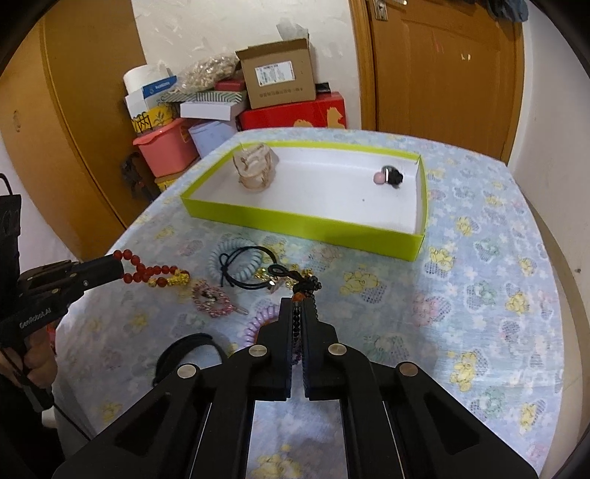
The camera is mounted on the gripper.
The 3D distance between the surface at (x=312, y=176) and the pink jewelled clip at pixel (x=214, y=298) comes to 8 in.
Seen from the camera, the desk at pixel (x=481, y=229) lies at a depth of 8 in.
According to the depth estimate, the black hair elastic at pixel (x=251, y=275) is 8 in from the camera.
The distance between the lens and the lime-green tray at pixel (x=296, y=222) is 8 in.
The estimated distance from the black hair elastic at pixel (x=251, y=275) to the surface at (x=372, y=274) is 4 in.
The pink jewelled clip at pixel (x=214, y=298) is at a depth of 7 in.
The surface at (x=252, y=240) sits 9 in from the camera.
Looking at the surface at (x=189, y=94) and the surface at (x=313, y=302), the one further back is the surface at (x=189, y=94).
